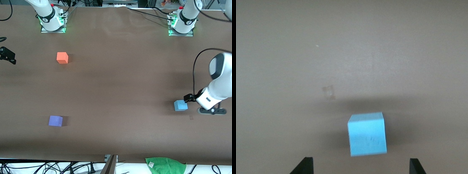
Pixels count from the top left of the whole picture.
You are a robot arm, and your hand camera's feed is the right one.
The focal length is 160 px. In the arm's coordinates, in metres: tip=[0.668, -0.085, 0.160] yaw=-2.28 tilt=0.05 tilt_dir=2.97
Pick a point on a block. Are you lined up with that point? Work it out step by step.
Block: at (367, 134)
Spot straight below the gripper: (364, 126)
Error right in the picture ≈ 0.004 m
Error up in the picture ≈ -0.014 m
Picture right, in the arm's axes = (cos(yaw), sin(yaw)) = (cos(-2.28), sin(-2.28)) = (-0.651, -0.759)
Picture up, in the arm's axes = (-sin(yaw), cos(yaw)) = (0.759, -0.651)
Move = error right · picture right + error up · picture up = 0.004 · (-0.651, -0.759) + (-0.014) · (0.759, -0.651) = (-0.013, 0.006) m
Goal = tip + move = (0.668, -0.085) + (-0.013, 0.006) = (0.655, -0.079) m
Distance to move = √((-0.013)² + 0.006²) = 0.014 m
Lined up (within 0.02 m)? 0.014 < 0.02, so yes
